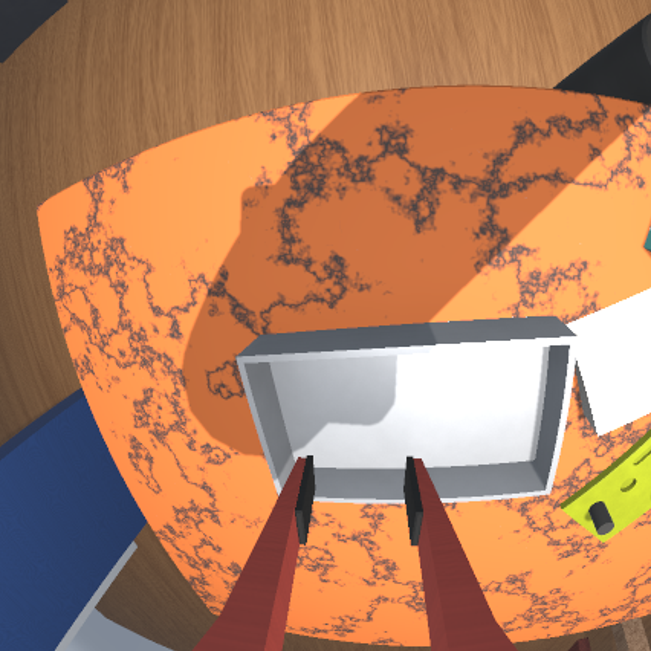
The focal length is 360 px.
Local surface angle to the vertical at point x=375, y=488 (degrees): 0
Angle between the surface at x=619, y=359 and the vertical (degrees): 68
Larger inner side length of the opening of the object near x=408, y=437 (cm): 22.7
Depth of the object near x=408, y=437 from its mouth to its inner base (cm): 4.1
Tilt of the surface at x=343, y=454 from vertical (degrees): 90
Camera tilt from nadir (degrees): 24
